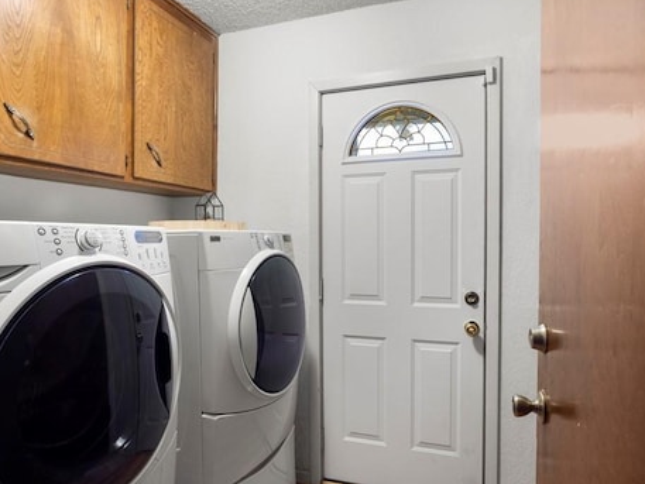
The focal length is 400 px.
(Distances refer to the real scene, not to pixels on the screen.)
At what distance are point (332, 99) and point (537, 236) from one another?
3.81 feet

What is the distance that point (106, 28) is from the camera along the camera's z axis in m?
1.60

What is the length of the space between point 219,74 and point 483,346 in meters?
1.94

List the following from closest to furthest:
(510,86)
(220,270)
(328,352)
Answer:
(220,270) → (510,86) → (328,352)

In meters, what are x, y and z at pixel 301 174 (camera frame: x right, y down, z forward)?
(-0.10, -0.34, 2.07)

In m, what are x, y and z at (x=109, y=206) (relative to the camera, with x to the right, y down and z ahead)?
(-0.99, -0.16, 1.95)

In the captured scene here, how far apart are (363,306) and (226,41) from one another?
1.60 m

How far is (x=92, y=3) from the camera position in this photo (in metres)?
1.54

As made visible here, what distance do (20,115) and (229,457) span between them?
1.30 meters

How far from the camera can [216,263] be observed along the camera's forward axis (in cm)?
142

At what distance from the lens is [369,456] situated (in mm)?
1941

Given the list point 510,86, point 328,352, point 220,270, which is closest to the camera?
point 220,270

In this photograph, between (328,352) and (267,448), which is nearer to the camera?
(267,448)

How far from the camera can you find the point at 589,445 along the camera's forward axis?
459 millimetres

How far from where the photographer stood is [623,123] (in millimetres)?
375

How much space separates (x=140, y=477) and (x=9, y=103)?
1150 mm

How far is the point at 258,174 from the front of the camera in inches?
84.6

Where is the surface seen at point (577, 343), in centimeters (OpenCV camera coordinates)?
(34, 13, 51)

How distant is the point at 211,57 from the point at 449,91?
127cm

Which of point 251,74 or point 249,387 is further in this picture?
point 251,74

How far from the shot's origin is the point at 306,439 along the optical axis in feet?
6.72

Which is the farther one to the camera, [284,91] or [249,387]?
[284,91]

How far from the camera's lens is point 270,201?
2126 mm
